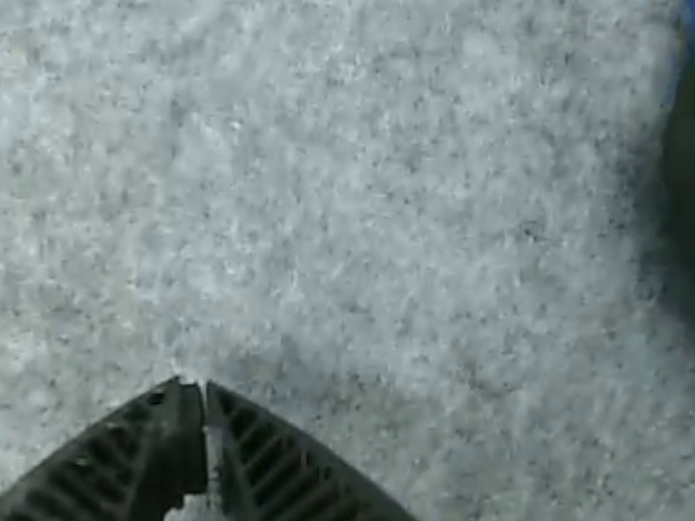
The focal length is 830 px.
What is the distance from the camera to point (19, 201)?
0.132 metres

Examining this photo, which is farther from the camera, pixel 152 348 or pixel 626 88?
pixel 626 88

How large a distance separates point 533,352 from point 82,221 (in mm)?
81

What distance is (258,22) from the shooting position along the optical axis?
5.68 inches

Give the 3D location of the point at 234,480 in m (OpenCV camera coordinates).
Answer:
(-0.015, 0.030, 0.109)

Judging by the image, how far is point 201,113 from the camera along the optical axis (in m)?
0.140

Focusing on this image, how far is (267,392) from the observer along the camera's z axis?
0.138 meters

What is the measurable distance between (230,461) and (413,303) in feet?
0.155

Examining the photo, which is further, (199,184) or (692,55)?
(692,55)

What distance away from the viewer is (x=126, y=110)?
0.451ft

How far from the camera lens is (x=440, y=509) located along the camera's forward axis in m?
0.143

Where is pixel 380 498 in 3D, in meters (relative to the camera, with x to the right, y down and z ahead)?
(0.004, 0.030, 0.103)

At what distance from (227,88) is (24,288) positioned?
4.8 cm

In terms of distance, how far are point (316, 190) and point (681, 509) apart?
0.086 meters

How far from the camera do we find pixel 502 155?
0.499 feet

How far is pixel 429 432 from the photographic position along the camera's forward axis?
14.4cm

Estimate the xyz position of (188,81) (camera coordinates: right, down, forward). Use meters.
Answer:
(-0.027, -0.031, 0.140)

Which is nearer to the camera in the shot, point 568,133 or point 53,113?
point 53,113

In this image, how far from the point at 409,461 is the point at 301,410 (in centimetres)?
2.1

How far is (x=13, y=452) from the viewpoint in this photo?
12.7 cm
